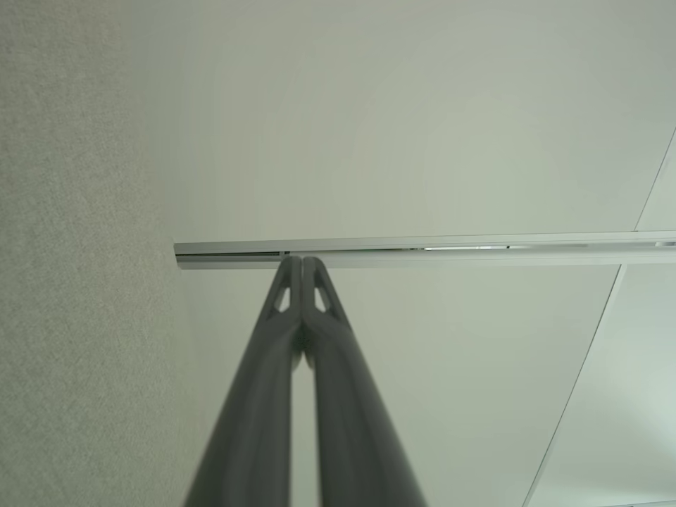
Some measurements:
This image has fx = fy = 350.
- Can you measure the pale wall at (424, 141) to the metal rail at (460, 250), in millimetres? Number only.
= 265
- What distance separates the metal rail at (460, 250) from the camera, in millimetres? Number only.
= 790
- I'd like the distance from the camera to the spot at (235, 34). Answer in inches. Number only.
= 21.7
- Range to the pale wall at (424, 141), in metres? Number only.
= 0.661
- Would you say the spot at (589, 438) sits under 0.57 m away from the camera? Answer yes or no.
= No
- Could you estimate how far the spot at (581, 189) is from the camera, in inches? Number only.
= 28.8
